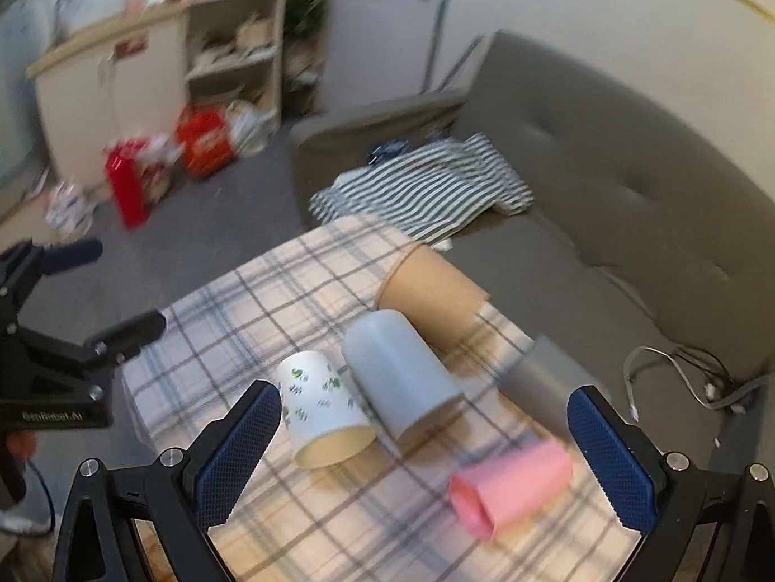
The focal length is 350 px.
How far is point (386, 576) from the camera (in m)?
0.202
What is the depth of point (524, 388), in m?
0.294
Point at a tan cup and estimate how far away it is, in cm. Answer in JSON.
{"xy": [432, 296], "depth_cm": 31.3}
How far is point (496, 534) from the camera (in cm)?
20.4
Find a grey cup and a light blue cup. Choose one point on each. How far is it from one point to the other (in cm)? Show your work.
Grey cup: pixel (544, 385), depth ≈ 28.5 cm
Light blue cup: pixel (404, 380), depth ≈ 25.6 cm
Gap across the image ≈ 12.3 cm
Depth gap = 28.5 − 25.6 = 2.9 cm
Straight-line distance = √(gap across the image² + depth gap²) = √(12.3² + 2.9²) = 12.6 cm
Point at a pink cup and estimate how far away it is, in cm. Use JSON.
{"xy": [510, 486], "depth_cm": 22.0}
